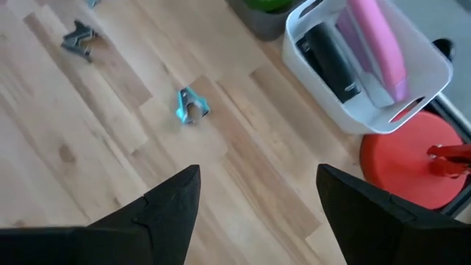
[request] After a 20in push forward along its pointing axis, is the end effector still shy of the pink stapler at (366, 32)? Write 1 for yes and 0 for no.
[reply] 0
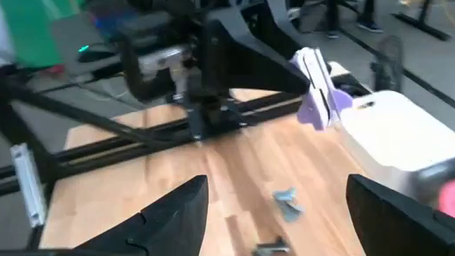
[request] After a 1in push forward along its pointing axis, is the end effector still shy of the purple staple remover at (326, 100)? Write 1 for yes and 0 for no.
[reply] 1
